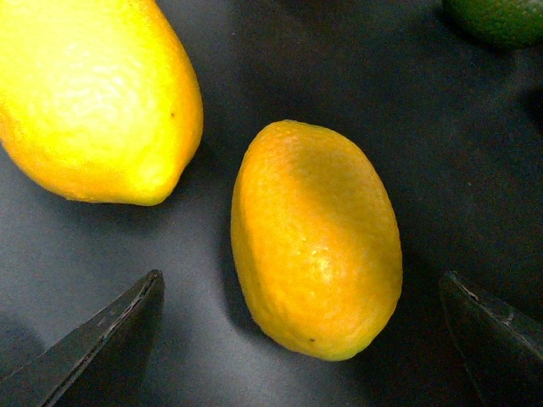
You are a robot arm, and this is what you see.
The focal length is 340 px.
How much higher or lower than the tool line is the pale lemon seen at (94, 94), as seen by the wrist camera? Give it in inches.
2.0 up
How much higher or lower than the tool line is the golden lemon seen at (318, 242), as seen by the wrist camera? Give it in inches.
0.7 up
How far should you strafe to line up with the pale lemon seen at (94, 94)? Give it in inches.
2.1 to the left
